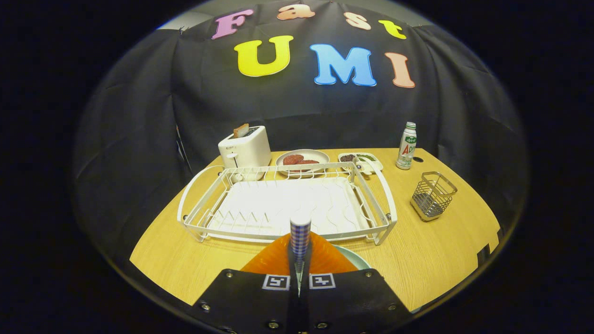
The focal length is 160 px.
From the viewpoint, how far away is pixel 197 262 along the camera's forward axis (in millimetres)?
211

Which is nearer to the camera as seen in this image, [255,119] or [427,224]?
[427,224]

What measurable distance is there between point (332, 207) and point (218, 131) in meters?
0.797

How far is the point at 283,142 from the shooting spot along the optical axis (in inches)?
33.43

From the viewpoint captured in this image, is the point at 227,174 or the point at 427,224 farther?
the point at 227,174

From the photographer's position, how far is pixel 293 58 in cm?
62.9

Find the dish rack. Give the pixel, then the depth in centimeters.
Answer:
[286, 204], 39.3 centimeters

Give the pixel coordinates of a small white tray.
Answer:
[360,159]

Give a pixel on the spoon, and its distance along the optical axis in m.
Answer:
[301,233], 0.093 m

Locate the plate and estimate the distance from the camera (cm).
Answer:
(354,257), 18.8 cm

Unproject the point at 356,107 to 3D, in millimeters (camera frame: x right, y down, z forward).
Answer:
(321, -376, 750)

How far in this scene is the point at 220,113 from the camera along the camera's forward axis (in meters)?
0.767

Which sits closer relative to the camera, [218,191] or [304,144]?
[218,191]

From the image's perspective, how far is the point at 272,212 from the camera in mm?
367

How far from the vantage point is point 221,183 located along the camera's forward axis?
513mm

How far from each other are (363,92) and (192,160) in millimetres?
1179

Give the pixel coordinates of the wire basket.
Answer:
(432, 195)

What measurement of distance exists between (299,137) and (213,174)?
1.620 ft

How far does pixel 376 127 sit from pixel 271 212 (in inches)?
30.80

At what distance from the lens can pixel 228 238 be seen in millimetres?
286

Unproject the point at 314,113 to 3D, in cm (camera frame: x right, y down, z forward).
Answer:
(8.9, -32.6, 77.4)

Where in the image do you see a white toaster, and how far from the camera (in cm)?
(245,147), 46.5 cm

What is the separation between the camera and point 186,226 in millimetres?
239
